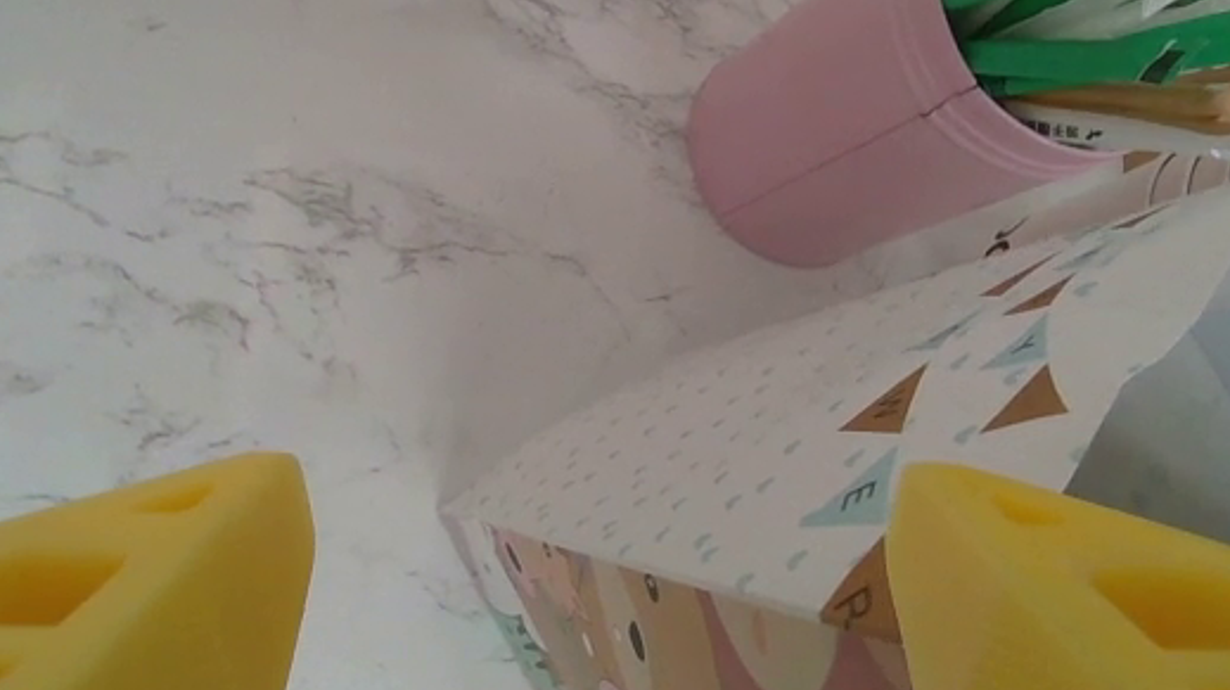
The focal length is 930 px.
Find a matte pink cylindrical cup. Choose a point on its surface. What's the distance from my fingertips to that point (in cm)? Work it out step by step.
Where the fingertips would meet: pixel (603, 510), depth ≈ 9.5 cm
Matte pink cylindrical cup: pixel (847, 133), depth ≈ 31.3 cm
Ahead = object depth - fingertip depth = 31.3 - 9.5 = 21.8 cm
Right of the fingertips ≈ 8.5 cm
Down from the fingertips ≈ -5.9 cm
Total distance = sqrt(ahead^2 + right^2 + down^2) = sqrt(21.8^2 + 8.5^2 + (-5.9)^2) = 24.1 cm
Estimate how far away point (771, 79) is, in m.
0.351
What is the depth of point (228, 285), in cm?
32.4
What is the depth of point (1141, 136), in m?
0.240
